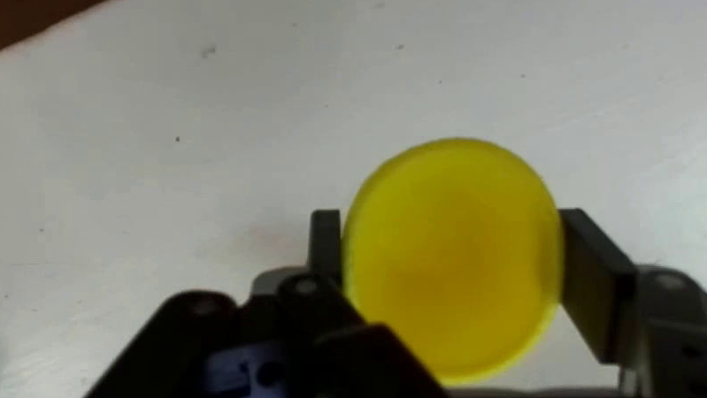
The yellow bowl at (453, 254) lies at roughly 165 millimeters from the camera.
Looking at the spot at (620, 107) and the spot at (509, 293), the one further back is the spot at (620, 107).
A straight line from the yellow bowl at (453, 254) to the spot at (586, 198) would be 115 millimeters long.
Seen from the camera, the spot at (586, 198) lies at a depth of 258 millimeters.
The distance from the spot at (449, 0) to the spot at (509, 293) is 117 millimeters.
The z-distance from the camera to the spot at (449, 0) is 232 millimeters.
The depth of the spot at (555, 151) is 252 millimeters.
